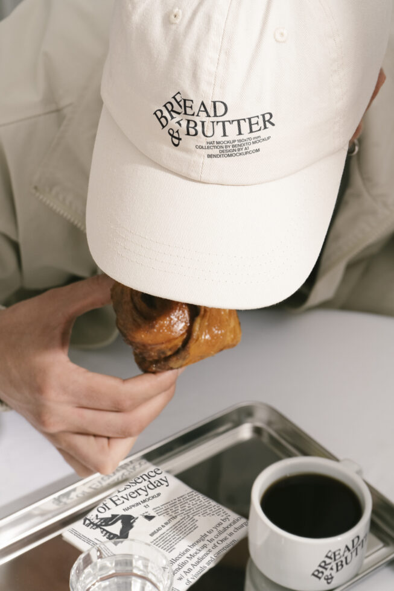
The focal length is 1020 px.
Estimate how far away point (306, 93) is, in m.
0.649
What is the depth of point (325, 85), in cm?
65.6
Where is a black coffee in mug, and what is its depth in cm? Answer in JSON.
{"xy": [311, 506], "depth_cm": 68.8}
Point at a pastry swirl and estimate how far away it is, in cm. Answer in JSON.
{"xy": [171, 328], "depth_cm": 72.4}
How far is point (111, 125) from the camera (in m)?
0.698
